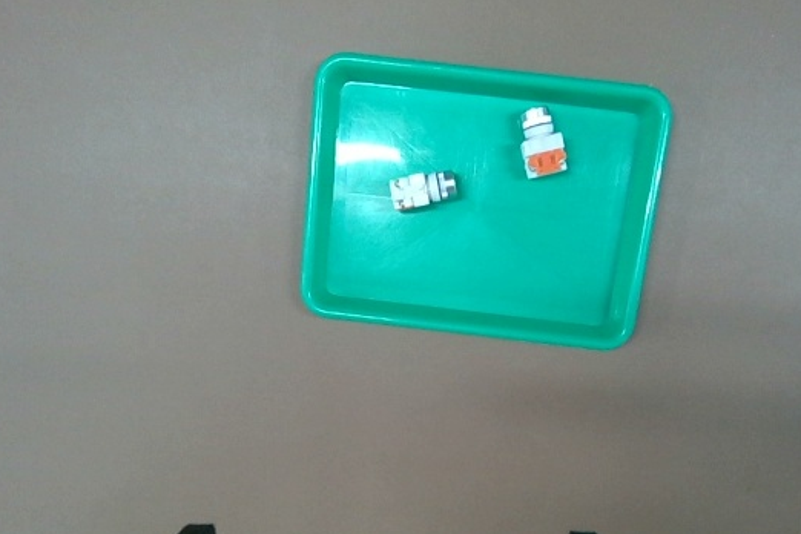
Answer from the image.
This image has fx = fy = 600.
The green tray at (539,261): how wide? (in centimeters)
33.6
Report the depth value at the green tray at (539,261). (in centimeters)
60.9
